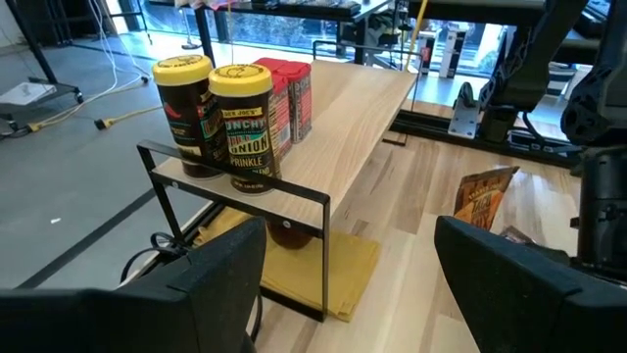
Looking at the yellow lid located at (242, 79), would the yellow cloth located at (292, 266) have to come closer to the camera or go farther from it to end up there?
closer

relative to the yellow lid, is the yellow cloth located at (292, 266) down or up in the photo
down

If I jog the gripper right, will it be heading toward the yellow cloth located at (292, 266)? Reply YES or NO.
NO

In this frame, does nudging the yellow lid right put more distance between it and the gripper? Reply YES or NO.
NO

